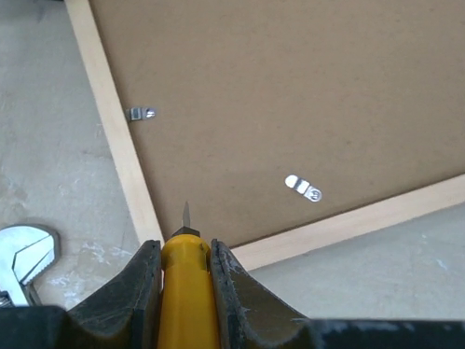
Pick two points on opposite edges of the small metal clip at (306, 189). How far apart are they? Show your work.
True span ≈ 2.4 cm
Edge pixels: (287, 177), (321, 198)
Apparent span = √((321 − 287)² + (198 − 177)²) = 40 px
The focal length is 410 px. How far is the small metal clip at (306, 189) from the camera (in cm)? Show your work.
Depth = focal length × true span ÷ apparent span = 410 × 2.4 ÷ 40 = 24.6 cm
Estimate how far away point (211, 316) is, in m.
0.103
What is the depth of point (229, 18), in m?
0.254
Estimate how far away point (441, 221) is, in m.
0.242
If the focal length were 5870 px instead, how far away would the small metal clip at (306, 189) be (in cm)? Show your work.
Depth = focal length × true span ÷ apparent span = 5870 × 2.4 ÷ 40 = 352.2 cm
